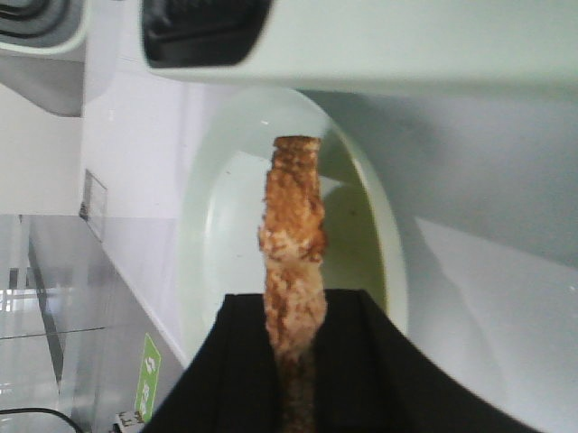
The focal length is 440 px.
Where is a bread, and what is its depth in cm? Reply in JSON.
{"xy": [292, 234], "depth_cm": 8.4}
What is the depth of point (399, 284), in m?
0.149
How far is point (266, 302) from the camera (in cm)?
9.2
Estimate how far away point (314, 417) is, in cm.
8.0
